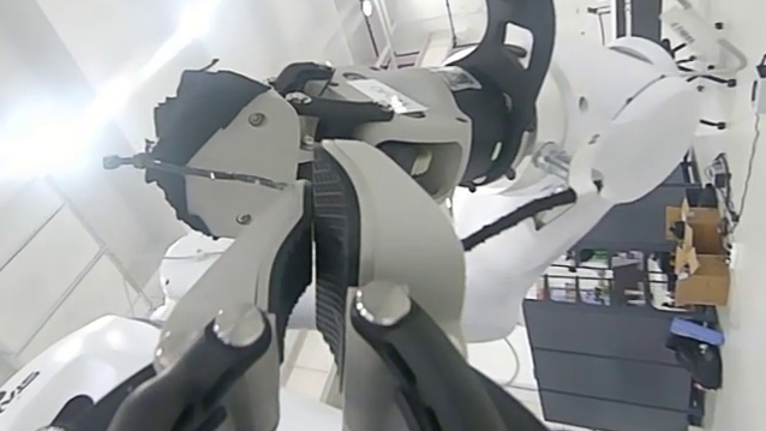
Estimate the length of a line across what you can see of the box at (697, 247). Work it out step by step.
Real size ≈ 74.1 cm
Endpoints: (693, 207), (704, 304)
Apparent size = sqrt((704 - 693)^2 + (304 - 207)^2) = 98 px
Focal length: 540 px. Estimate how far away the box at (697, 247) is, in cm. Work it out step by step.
Depth = focal length * real size / apparent size = 540 * 74.1 / 98 = 408.3 cm
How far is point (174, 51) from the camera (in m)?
5.74
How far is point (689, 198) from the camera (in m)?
4.09
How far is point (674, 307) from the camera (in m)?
4.27
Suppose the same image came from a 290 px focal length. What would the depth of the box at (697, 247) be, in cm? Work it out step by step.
Depth = focal length * real size / apparent size = 290 * 74.1 / 98 = 219.3 cm
